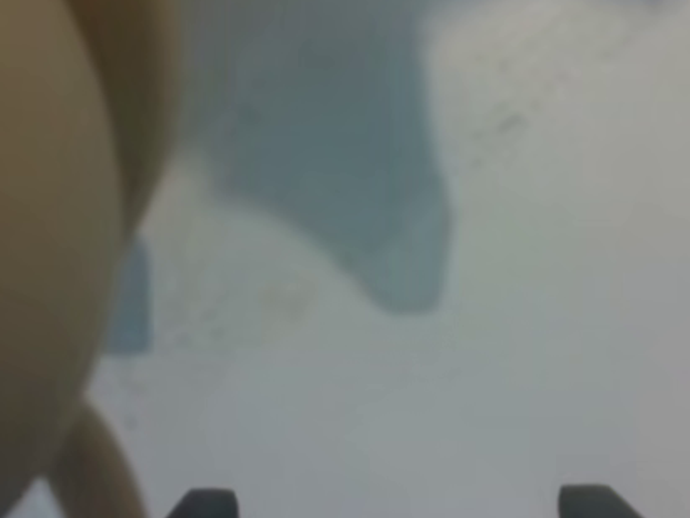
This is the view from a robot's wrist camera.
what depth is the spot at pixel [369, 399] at About 16 centimetres.
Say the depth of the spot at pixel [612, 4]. The depth is 13 centimetres.
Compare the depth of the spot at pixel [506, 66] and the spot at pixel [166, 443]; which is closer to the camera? The spot at pixel [506, 66], it seems.
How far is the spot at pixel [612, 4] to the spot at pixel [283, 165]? Roughly 5 centimetres in a straight line.
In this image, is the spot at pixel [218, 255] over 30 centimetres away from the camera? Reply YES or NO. NO
